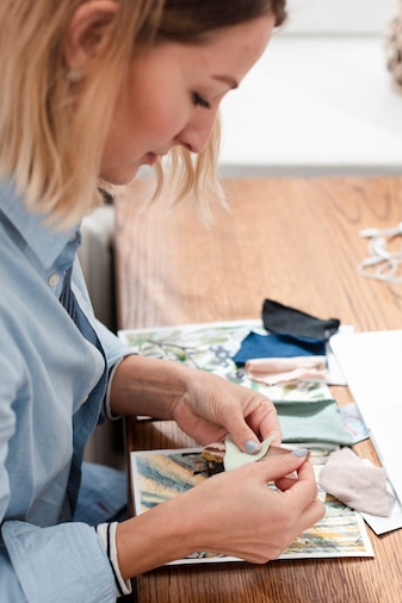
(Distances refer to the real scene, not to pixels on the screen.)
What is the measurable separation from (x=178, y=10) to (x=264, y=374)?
1.78 ft

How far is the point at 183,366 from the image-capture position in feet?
3.61

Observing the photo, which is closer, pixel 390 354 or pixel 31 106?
pixel 31 106

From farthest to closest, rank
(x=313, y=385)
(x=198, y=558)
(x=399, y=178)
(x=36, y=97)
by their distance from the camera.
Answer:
(x=399, y=178) → (x=313, y=385) → (x=198, y=558) → (x=36, y=97)

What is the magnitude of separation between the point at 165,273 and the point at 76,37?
2.09ft

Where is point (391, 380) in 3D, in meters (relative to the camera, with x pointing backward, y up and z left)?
(-1.13, -0.10, -0.24)

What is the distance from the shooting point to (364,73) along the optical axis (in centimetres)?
202

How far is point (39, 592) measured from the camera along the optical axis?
805 millimetres

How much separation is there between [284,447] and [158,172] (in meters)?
0.38

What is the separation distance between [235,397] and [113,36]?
0.46 meters

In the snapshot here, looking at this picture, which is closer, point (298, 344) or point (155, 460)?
point (155, 460)

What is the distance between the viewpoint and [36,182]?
0.74m

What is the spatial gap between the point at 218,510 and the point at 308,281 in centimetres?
55

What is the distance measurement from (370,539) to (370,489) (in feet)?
0.21

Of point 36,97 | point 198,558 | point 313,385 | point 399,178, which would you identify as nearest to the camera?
point 36,97

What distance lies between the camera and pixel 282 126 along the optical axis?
1.79 metres

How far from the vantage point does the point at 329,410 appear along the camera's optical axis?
1070 mm

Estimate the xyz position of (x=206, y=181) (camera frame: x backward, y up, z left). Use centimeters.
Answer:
(-110, 15, -1)

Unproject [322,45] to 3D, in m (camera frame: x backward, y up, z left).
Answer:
(-2.15, 0.62, -0.29)

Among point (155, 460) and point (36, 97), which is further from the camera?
point (155, 460)

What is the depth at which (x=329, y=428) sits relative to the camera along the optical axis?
1.04 meters

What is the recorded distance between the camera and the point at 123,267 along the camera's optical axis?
52.8 inches

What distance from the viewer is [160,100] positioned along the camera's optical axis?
2.55 feet
